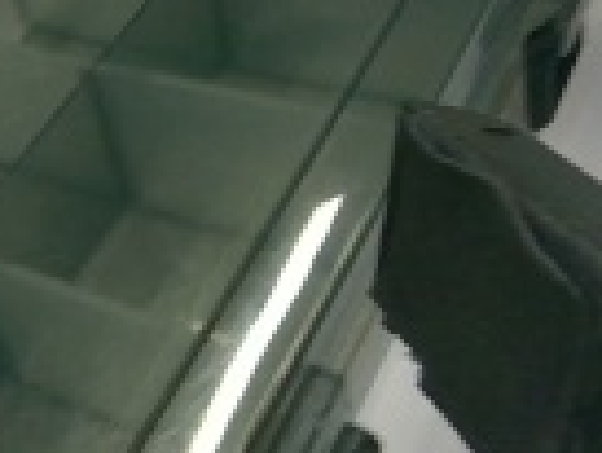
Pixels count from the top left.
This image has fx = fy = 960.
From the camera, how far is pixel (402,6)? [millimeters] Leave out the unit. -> 172
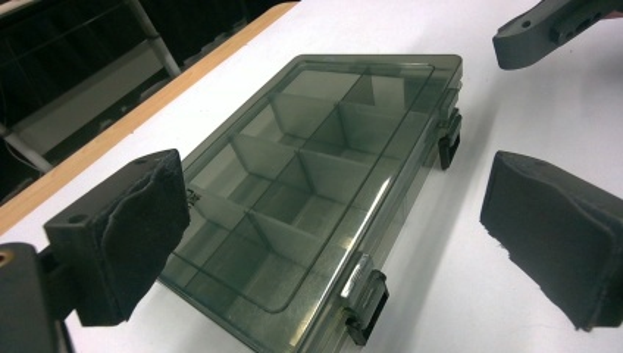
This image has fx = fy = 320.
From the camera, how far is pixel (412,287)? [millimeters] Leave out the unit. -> 160
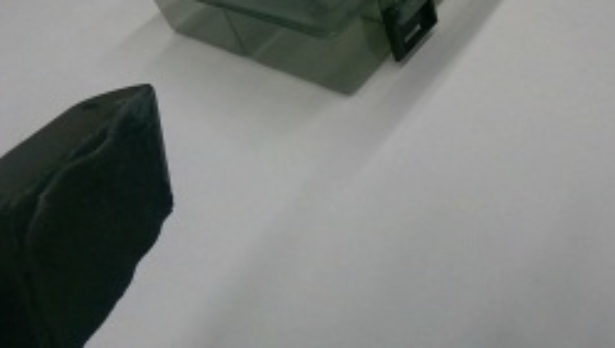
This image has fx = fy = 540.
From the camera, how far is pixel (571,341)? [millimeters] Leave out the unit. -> 134
